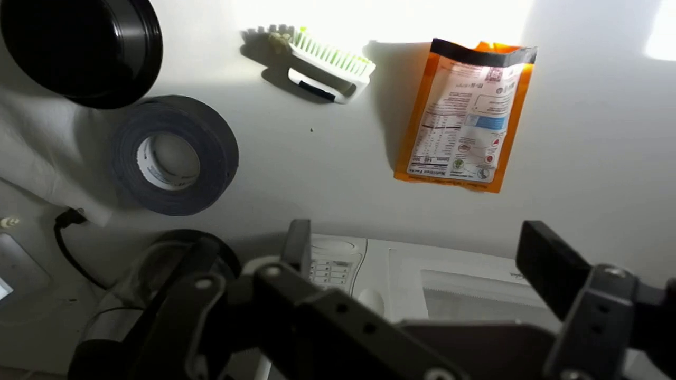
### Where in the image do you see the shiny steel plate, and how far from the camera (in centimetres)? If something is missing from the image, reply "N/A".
N/A

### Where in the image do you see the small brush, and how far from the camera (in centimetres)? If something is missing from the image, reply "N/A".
column 334, row 63, 45.0 cm

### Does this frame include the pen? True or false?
false

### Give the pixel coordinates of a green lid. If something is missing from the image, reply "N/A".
N/A

